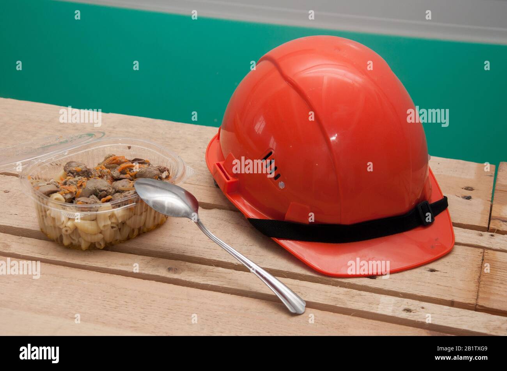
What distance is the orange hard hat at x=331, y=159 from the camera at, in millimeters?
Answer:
Its depth is about 660 millimeters.
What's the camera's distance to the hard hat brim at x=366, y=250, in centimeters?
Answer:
Maybe 68.3 centimeters.
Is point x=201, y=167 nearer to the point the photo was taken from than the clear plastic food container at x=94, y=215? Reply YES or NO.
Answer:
NO
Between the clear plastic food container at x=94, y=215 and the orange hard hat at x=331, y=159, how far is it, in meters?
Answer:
Roughly 0.206 meters.
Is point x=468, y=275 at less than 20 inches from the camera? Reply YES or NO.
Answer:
NO
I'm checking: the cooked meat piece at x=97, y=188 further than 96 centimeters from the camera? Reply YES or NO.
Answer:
NO
